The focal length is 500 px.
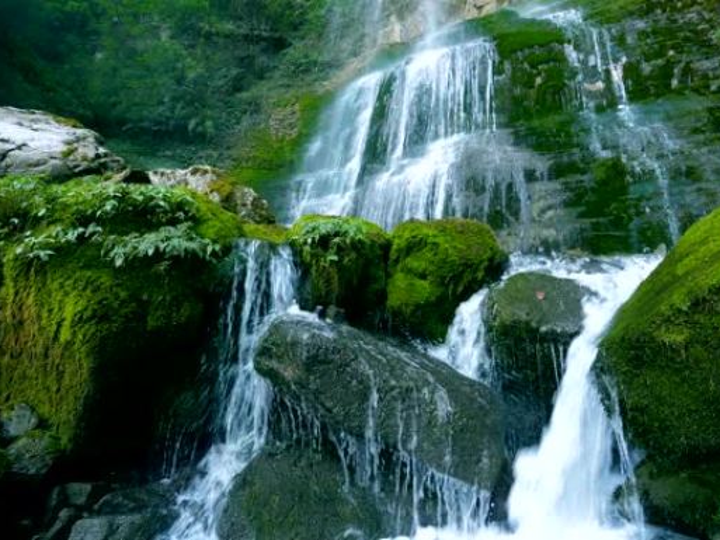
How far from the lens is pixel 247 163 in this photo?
14390 mm

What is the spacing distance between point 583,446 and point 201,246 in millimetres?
4004

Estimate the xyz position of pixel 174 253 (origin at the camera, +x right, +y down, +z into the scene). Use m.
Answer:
(-1.85, -0.17, 4.87)

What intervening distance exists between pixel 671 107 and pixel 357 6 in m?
14.6

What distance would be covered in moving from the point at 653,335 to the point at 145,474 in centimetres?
465

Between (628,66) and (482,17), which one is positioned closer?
(628,66)

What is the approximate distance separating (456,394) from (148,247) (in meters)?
3.27

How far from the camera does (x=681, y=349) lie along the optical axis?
340cm

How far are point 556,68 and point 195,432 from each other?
9.61 meters

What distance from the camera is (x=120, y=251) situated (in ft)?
15.5

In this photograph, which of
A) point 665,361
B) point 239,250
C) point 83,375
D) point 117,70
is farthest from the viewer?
point 117,70

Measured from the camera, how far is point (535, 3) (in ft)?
49.1

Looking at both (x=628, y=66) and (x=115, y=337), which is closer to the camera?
(x=115, y=337)

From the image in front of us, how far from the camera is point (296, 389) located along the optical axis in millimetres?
4612

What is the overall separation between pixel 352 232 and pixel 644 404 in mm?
3567

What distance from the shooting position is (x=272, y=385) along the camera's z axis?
4.86 m

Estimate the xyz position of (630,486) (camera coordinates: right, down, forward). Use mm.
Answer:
(1968, 1575, 3711)

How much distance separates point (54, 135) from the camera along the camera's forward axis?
7.93 m

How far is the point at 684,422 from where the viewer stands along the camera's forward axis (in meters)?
3.35

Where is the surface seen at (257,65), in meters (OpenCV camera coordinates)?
(-3.67, -7.30, 17.58)

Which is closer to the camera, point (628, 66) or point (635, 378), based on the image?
point (635, 378)

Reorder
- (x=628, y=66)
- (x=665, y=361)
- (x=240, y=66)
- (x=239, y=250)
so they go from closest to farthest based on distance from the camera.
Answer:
(x=665, y=361)
(x=239, y=250)
(x=628, y=66)
(x=240, y=66)

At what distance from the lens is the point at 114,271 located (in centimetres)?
469
